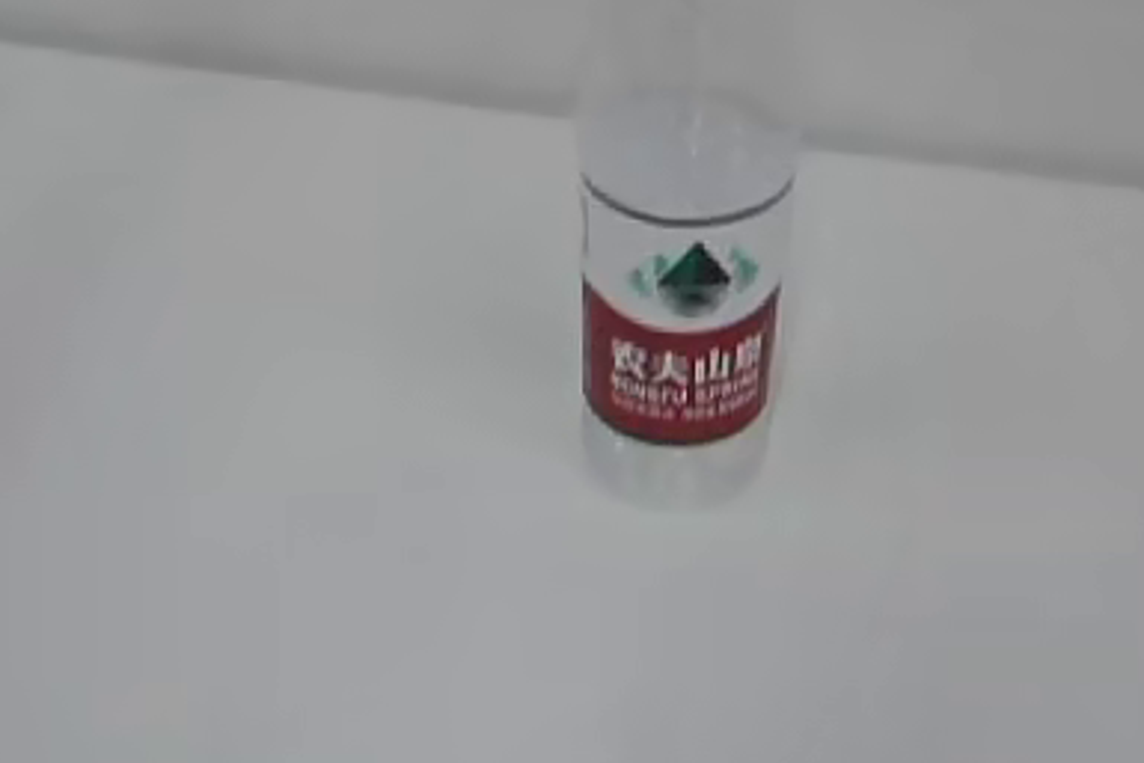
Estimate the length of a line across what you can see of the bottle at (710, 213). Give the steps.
Actual size ≈ 5.8 cm
Opposite edges: (583, 213), (788, 213)
Size in pixels = 788 - 583 = 205 px
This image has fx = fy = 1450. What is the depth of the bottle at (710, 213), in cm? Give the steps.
Depth = focal length × actual size / size in pixels = 1450 × 5.8 / 205 = 41.0 cm
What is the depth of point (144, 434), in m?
0.528
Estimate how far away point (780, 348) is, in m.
0.553
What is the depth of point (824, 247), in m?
0.591
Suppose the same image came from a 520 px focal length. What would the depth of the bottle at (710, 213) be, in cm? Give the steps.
Depth = focal length × actual size / size in pixels = 520 × 5.8 / 205 = 14.7 cm
